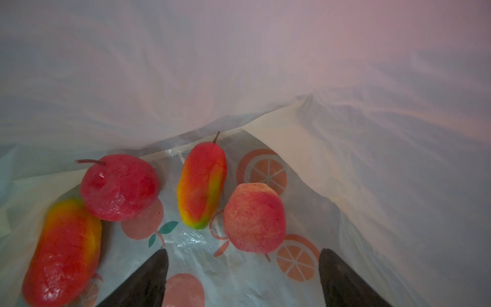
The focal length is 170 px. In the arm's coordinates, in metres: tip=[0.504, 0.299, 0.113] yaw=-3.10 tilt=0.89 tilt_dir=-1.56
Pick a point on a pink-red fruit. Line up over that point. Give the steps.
Pink-red fruit: pixel (255, 218)
Where the gripper would land: (241, 250)
Gap right in the picture ≈ 0.011 m
Gap up in the picture ≈ 0.024 m
Picture right, in the arm's axes = (cos(yaw), sin(yaw)) = (cos(-3.10), sin(-3.10)) = (-0.999, -0.042)
Picture up, in the arm's axes = (-sin(yaw), cos(yaw)) = (0.042, -0.999)
Move = gap right × picture right + gap up × picture up = 0.011 × (-0.999, -0.042) + 0.024 × (0.042, -0.999) = (-0.010, -0.024) m
New position = tip + move = (0.504, 0.299) + (-0.010, -0.024) = (0.494, 0.275) m
Distance to move = √((-0.010)² + (-0.024)²) = 0.026 m
Lined up to begin with (within 0.02 m)? 0.026 ≥ 0.02, so no
